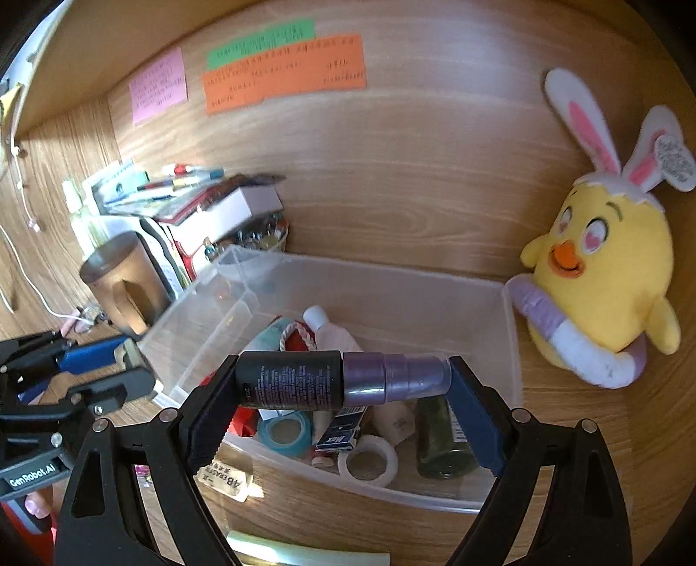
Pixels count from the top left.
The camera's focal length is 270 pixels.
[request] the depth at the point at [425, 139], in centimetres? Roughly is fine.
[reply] 23
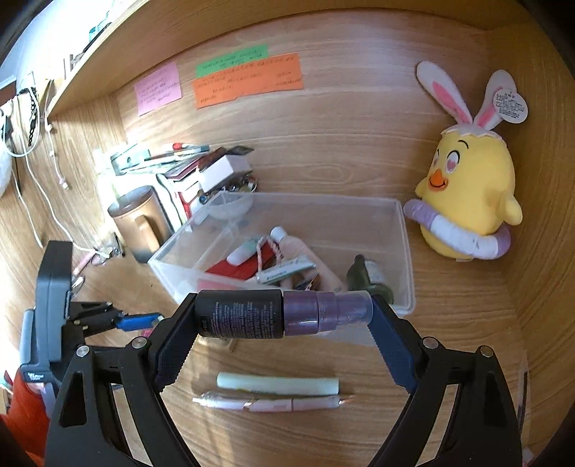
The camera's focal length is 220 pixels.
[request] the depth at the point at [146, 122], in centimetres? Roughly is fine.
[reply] 39
